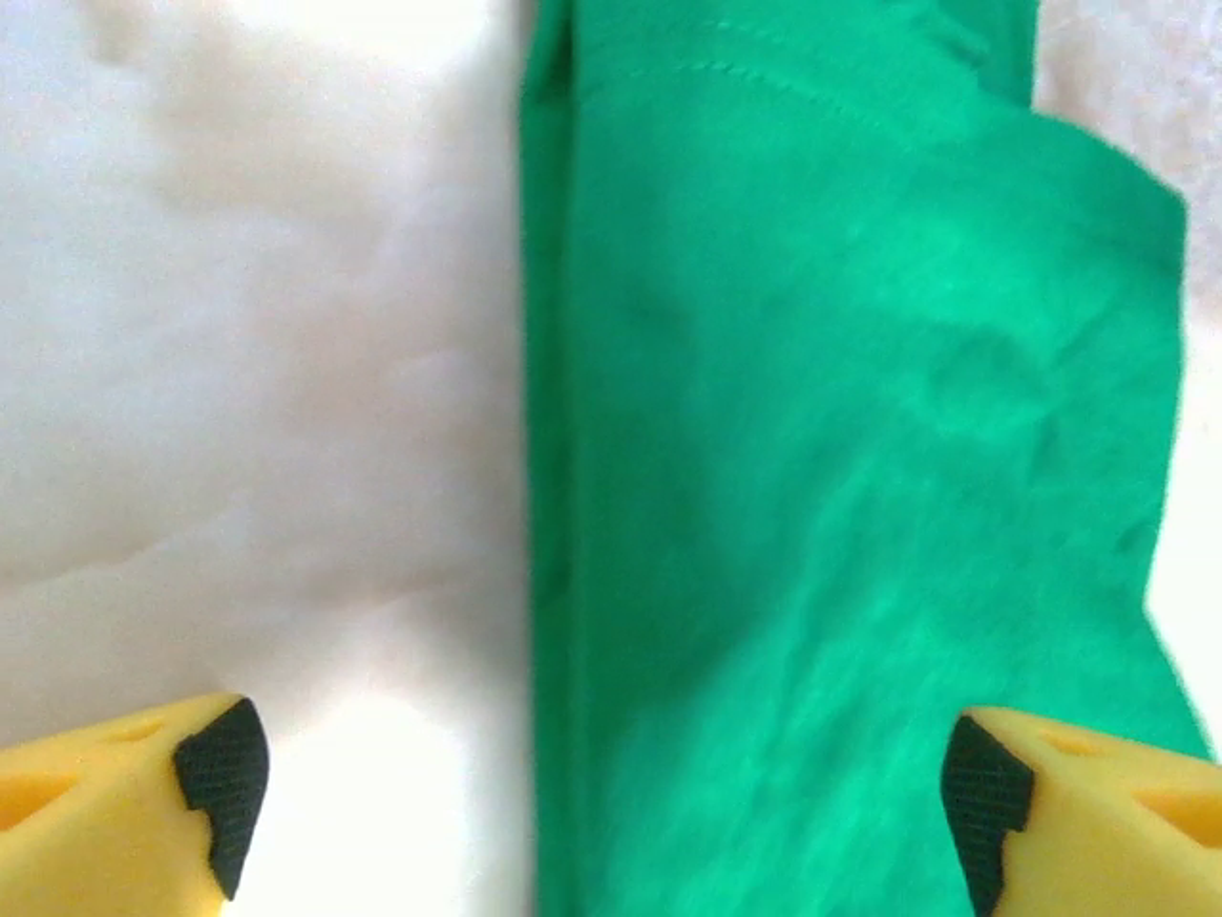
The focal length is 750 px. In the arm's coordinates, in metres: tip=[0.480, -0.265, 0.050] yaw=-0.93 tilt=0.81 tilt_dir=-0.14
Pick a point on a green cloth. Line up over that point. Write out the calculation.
Green cloth: at (854, 304)
Spot straight below the gripper: (492, 696)
Offset right in the picture ≈ 0.054 m
Offset up in the picture ≈ 0.066 m
Picture right, in the arm's axes = (cos(yaw), sin(yaw)) = (cos(-0.93), sin(-0.93)) = (0.598, -0.802)
Picture up, in the arm's axes = (-sin(yaw), cos(yaw)) = (0.802, 0.598)
Move = offset right · picture right + offset up · picture up = 0.054 · (0.598, -0.802) + 0.066 · (0.802, 0.598) = (0.085, -0.004) m
Goal = tip + move = (0.480, -0.265) + (0.085, -0.004) = (0.565, -0.269) m
Distance to move = √(0.085² + (-0.004)²) = 0.085 m
Already lined up (within 0.02 m)? 0.085 ≥ 0.02, so no
